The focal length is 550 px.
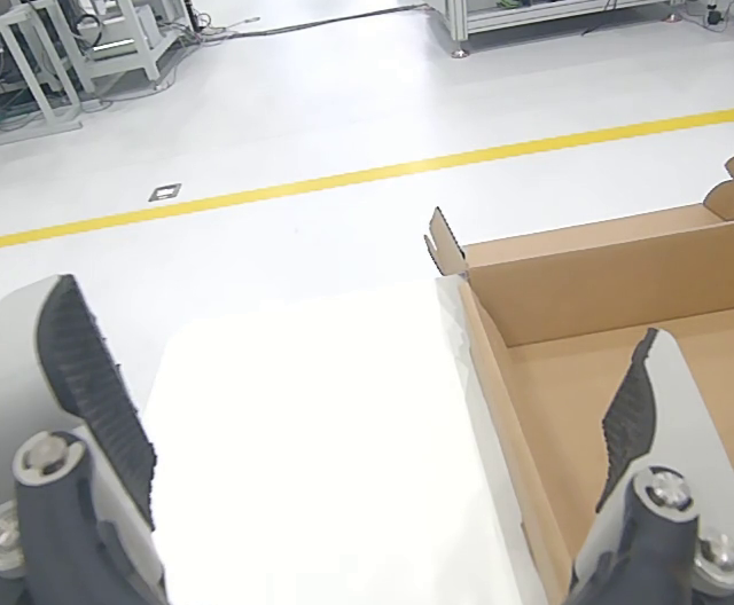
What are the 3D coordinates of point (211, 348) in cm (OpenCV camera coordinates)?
(-13.1, 3.9, 46.1)

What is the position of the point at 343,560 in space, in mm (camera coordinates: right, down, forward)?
(-13, 146, 307)

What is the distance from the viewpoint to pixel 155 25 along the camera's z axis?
3.633m

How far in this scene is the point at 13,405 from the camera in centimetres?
8.1

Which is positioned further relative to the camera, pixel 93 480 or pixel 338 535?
pixel 338 535

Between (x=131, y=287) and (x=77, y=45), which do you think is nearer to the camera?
(x=131, y=287)

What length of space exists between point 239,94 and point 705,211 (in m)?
2.915

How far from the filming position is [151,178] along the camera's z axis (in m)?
2.462

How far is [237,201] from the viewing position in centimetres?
214.3

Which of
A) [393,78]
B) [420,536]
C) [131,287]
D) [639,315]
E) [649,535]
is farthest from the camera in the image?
[393,78]

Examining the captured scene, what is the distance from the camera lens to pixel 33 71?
342.4 cm

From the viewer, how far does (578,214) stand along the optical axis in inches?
68.05

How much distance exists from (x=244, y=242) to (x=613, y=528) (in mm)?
1915

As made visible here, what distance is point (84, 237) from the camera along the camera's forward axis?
2.135 metres

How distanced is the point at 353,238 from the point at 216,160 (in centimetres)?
100.4

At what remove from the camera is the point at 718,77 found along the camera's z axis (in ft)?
7.424

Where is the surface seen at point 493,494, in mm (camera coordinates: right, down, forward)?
(76, 115, 327)

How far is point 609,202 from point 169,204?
165.7cm

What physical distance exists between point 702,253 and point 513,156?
1772mm

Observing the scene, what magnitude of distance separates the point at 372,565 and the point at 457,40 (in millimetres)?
3088

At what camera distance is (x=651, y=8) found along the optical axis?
2.998m

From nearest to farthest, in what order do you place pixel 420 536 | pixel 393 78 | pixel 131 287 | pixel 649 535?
pixel 649 535 < pixel 420 536 < pixel 131 287 < pixel 393 78
